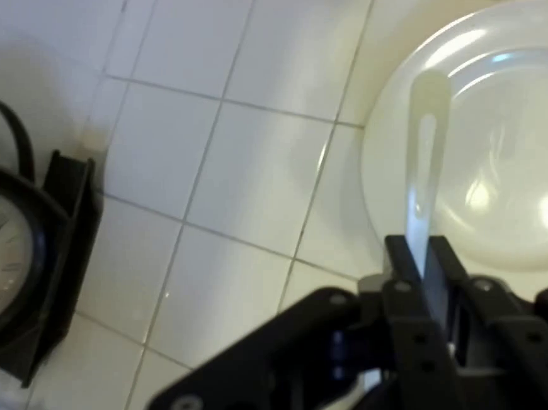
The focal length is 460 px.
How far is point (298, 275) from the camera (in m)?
0.361
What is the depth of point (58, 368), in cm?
43.5
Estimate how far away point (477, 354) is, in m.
0.118
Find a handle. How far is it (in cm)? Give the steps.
Pixel: (430, 94)
Endpoints: (407, 171), (439, 173)
Size in the image = sqrt((439 - 407)**2 + (173 - 171)**2) = 32 px
Real size ~ 1.3 cm
Depth = focal length * real size / size in the image = 460 * 1.3 / 32 = 18.7 cm
